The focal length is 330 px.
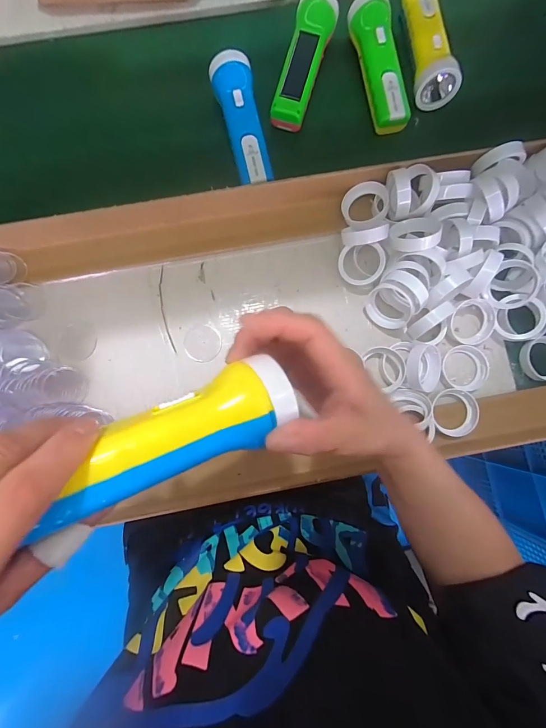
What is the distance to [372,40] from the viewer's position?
1.353 feet

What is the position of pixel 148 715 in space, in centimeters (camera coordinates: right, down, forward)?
(-7.0, 19.8, 18.6)

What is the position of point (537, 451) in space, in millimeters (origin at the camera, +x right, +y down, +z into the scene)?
(567, 187, 706)

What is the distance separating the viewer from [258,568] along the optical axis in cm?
29.9

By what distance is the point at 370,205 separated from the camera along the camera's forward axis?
411mm

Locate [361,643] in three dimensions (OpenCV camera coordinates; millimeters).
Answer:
(105, 329, 388)

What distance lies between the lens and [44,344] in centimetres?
38.9

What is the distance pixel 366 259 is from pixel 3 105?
1.770ft

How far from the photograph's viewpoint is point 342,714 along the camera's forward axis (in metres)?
0.371

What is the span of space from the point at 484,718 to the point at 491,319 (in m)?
0.379

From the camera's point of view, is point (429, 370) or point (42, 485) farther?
point (429, 370)

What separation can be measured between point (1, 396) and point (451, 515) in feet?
1.498

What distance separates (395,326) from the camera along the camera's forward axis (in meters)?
0.390

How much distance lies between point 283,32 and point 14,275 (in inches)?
19.06

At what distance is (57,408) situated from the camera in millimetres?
364

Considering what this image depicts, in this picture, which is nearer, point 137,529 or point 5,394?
point 5,394

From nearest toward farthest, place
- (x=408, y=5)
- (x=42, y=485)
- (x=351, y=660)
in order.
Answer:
(x=42, y=485) → (x=351, y=660) → (x=408, y=5)

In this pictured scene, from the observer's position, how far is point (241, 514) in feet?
1.285

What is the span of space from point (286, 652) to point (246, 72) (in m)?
0.575

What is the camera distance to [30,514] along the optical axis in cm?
12.1

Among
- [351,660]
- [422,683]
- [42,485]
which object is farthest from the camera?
[351,660]

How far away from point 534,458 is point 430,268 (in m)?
0.592

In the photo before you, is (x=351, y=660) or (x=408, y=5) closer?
(x=351, y=660)
